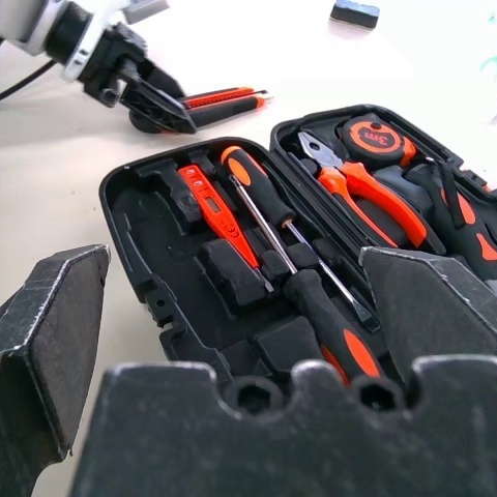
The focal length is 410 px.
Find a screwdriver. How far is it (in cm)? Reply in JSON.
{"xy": [236, 157], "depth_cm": 31.8}
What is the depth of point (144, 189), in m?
0.310
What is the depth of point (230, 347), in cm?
23.1
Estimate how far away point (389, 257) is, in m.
0.088
